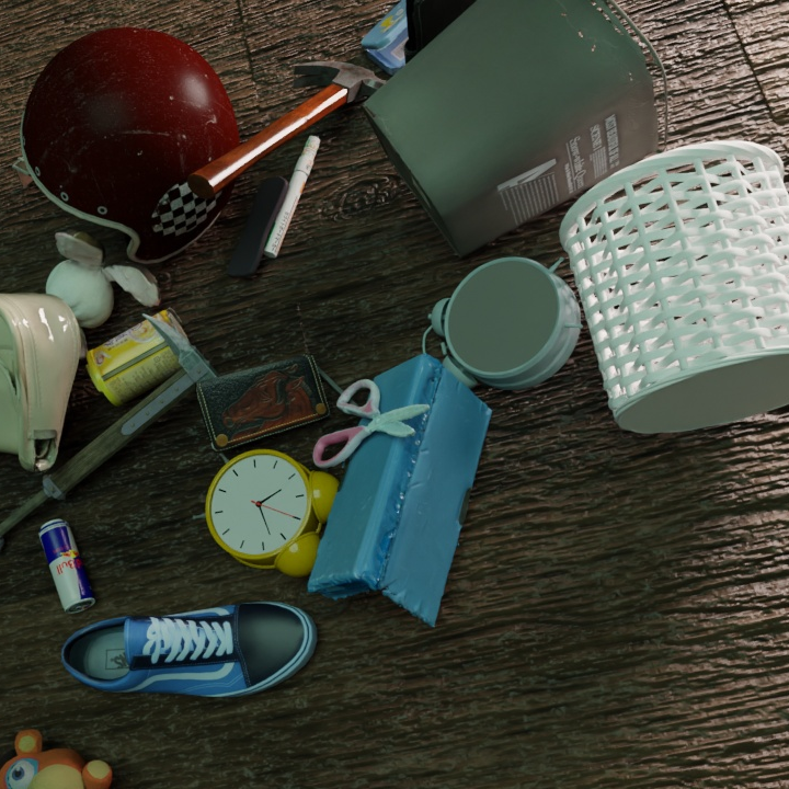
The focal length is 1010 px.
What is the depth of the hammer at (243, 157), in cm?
103.4
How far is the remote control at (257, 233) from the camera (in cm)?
109.9
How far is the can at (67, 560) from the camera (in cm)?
103.1
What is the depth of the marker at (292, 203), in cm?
110.4
